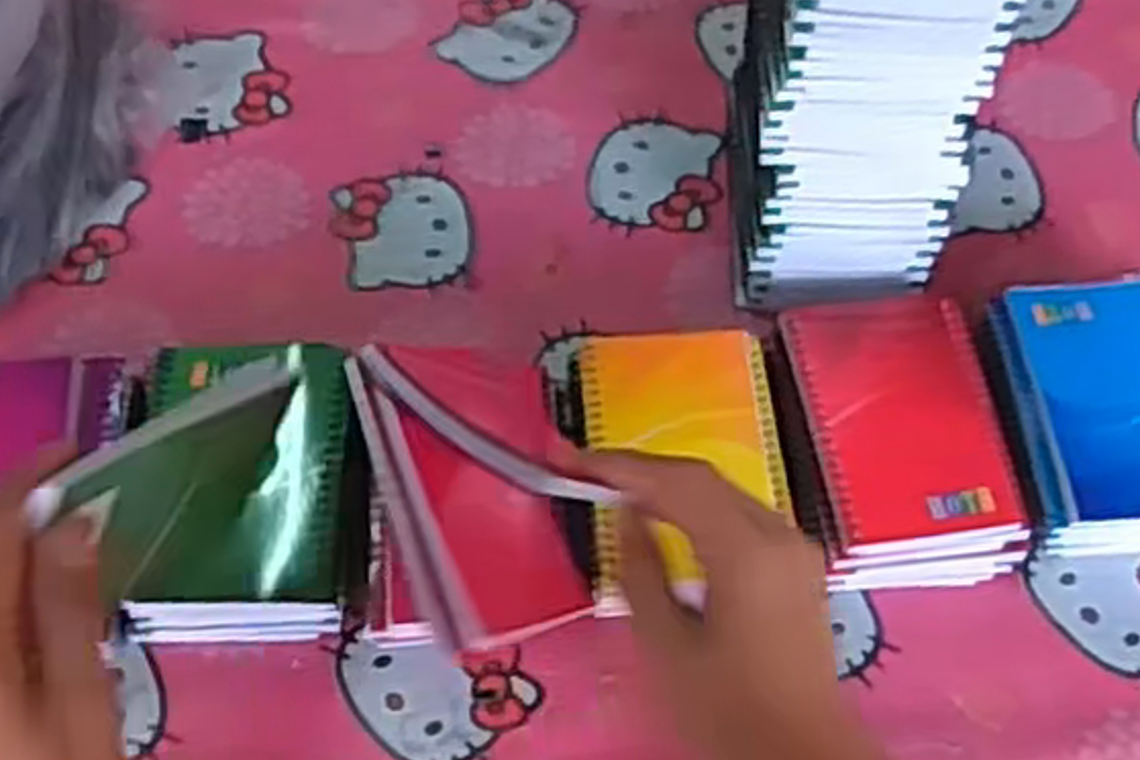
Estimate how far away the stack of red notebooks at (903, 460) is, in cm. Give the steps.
Edge pixels: (883, 299), (942, 586)
Actual span ≈ 14.0 cm
Apparent span = √((942 − 883)² + (586 − 299)²) = 293 px
Focal length ≈ 1370 px
Distance from the camera = focal length × actual span / apparent span = 1370 × 14.0 / 293 = 65.5 cm
